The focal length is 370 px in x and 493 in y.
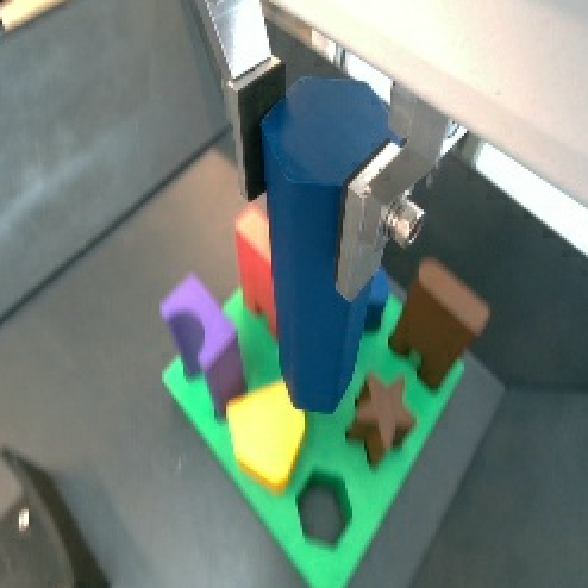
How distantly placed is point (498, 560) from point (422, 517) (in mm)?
76

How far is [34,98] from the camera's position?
0.464 m

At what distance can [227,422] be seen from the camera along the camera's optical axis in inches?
14.48

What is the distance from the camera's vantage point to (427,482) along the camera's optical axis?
1.314ft

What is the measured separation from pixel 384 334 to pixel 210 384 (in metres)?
0.202

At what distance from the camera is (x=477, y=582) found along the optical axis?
324 millimetres

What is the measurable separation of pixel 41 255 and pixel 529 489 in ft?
1.945

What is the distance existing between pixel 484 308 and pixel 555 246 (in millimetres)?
97

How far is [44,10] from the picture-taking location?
0.461 meters

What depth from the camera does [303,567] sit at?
0.320 meters

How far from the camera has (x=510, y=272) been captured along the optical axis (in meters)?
0.386

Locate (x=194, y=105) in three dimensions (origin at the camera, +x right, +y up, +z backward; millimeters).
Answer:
(-157, 222, -580)

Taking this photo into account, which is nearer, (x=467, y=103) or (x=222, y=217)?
(x=467, y=103)

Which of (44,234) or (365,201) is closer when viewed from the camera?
(365,201)

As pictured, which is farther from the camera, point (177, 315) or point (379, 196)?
point (177, 315)

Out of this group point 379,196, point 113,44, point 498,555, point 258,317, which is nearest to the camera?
point 379,196

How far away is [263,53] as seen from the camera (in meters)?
0.129

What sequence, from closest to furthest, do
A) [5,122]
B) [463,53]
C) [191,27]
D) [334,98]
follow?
[463,53] < [334,98] < [5,122] < [191,27]

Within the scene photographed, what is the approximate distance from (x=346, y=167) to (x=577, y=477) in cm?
34.9

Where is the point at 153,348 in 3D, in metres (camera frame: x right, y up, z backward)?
(-0.172, -0.050, -0.451)

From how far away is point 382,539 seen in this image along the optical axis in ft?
1.237

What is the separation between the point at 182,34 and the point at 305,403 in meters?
0.513

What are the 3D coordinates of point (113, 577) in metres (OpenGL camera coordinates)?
(-0.176, -0.206, -0.354)
